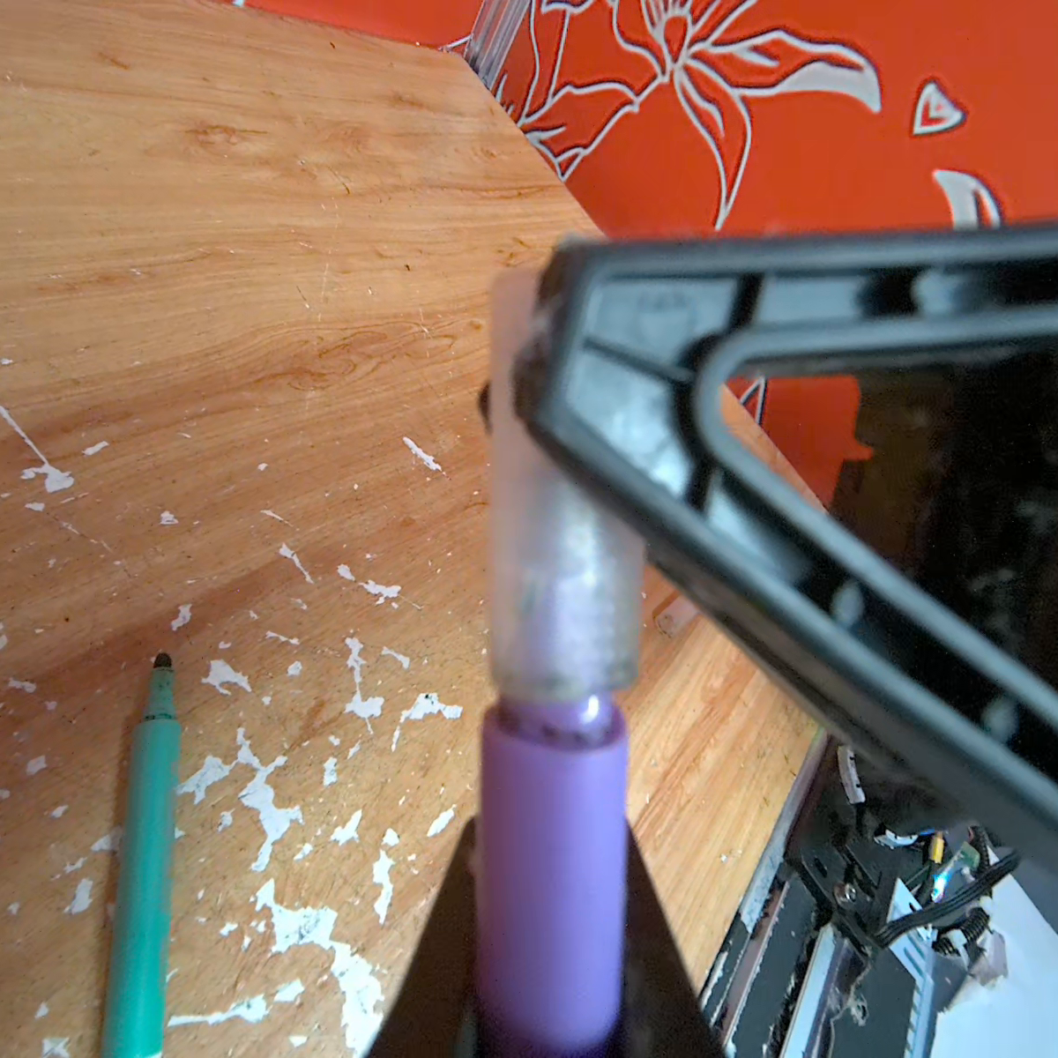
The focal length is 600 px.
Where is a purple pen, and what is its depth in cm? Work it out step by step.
Position in the image: (539, 897)
Edge pixels: (491, 664), (634, 668)
Size in pixels = √((634 − 491)² + (668 − 664)²) = 143 px
Real size ≈ 1.4 cm
Depth = focal length × real size / size in pixels = 600 × 1.4 / 143 = 5.9 cm
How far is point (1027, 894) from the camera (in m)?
0.447
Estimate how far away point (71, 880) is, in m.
0.194
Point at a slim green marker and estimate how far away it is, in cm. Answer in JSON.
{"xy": [127, 982], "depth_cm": 18.2}
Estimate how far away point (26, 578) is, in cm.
22.8
